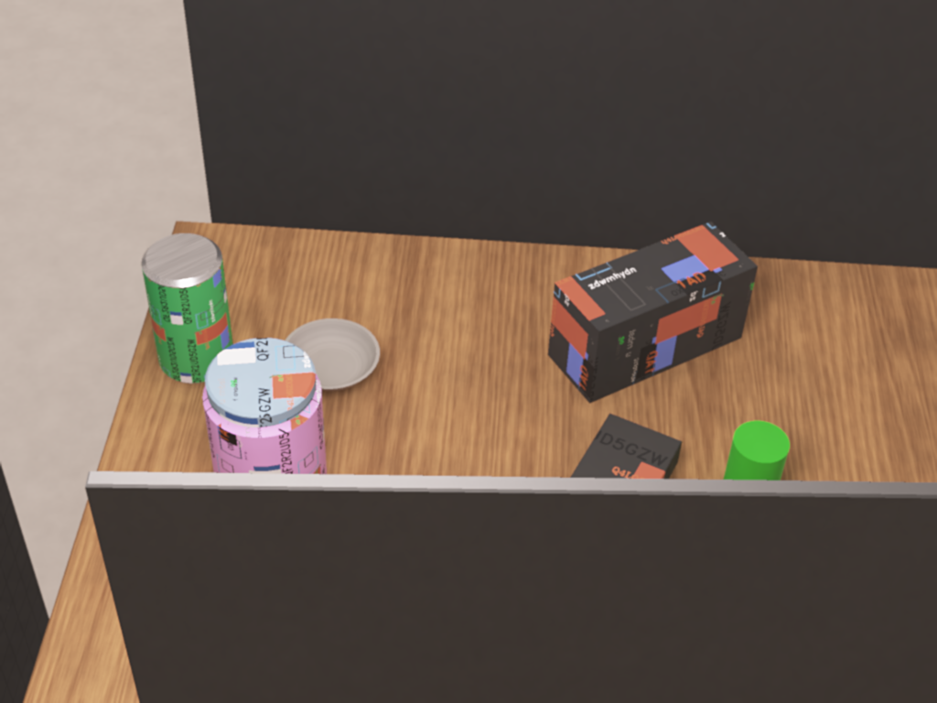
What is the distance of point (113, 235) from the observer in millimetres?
2788

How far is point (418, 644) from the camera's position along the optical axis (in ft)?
2.091

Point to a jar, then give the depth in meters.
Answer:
[264, 410], 1.038 meters

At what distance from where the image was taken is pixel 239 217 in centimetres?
162.0

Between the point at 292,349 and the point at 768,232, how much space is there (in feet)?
2.282

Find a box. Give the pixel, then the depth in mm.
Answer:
[650,310], 1211 mm

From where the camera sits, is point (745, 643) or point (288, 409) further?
point (288, 409)

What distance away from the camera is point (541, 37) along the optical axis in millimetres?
1428

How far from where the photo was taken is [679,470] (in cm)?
120.6

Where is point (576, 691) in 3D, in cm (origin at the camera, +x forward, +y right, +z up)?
(66.6, 5.0, -15.6)

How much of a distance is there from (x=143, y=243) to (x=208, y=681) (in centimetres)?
220.5

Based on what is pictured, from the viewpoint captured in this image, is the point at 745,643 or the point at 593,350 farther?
the point at 593,350

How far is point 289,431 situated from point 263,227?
40.3 cm

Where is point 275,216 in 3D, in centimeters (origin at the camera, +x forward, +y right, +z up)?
(161.6, -21.5, 15.1)

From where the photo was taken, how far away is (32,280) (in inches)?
106.04

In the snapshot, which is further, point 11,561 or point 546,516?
point 11,561

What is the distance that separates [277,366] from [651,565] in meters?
0.526

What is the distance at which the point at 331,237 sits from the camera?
4.590 ft

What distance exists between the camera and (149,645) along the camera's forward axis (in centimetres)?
63.7
